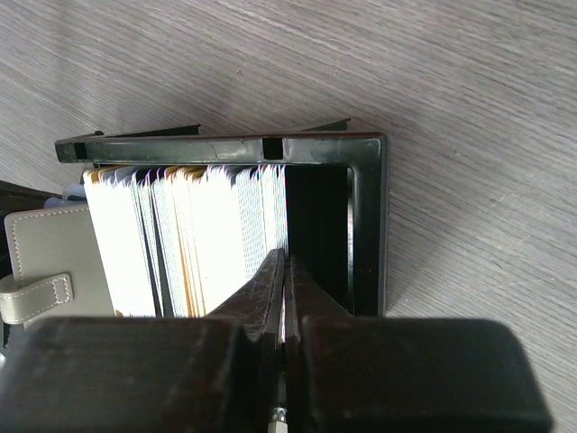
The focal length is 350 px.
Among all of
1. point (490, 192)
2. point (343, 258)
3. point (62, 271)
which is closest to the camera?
point (343, 258)

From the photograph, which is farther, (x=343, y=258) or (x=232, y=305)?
(x=343, y=258)

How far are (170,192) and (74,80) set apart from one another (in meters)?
0.163

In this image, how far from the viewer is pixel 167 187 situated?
14.1cm

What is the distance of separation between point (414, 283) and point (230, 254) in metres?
0.102

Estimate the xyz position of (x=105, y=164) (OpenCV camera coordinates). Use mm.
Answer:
(-81, -23, 155)

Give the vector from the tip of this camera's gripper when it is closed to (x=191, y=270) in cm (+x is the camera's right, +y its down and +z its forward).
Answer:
(-4.0, 0.6, 0.5)

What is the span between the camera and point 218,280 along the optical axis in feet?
0.499

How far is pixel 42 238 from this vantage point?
0.178 metres

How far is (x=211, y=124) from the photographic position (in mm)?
208

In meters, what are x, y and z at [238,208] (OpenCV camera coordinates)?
(-0.020, -0.003, 0.136)

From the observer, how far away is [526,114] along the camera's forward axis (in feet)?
0.480

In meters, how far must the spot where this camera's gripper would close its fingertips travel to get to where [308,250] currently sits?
0.016

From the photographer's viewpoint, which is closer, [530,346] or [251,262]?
[251,262]

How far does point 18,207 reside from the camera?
0.197m

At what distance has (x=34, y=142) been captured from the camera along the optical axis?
275 mm

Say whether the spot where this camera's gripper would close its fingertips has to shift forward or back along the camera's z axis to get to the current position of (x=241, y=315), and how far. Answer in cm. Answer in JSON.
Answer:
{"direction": "back", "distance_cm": 6.9}

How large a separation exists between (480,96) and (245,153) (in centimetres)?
10.7

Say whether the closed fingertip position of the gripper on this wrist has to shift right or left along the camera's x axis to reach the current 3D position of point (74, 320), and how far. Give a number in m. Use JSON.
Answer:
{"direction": "left", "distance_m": 0.019}

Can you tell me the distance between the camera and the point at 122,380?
0.102 ft

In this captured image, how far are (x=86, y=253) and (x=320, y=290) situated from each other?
0.154 metres

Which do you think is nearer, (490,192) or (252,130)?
(490,192)

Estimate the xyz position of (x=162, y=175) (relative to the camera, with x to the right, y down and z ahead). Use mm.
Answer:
(-51, -16, 142)

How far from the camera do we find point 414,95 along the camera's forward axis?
16.1 centimetres

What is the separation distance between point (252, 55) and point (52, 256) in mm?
148

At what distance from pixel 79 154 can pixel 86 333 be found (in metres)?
0.131

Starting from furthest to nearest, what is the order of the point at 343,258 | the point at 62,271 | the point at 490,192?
the point at 62,271
the point at 490,192
the point at 343,258
